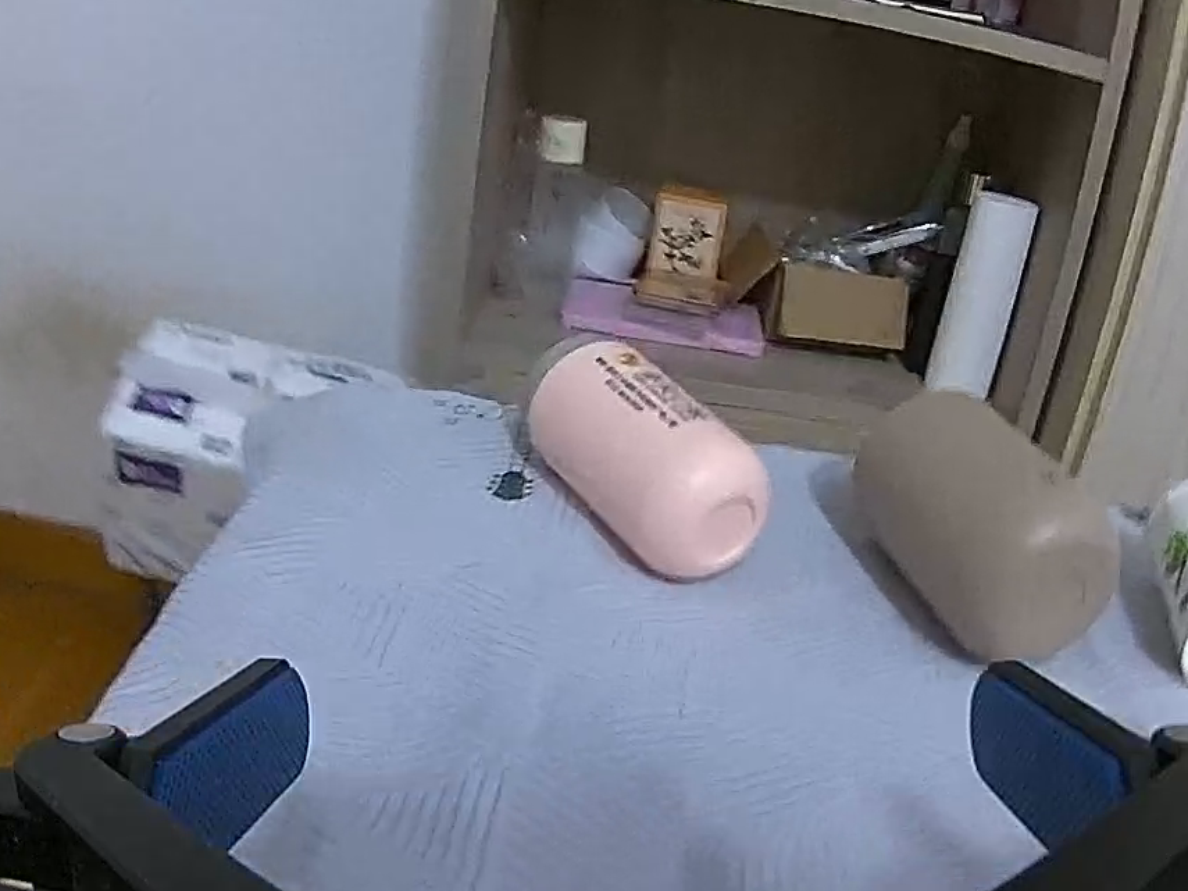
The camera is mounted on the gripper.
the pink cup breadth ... 59 mm
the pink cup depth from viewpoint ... 397 mm
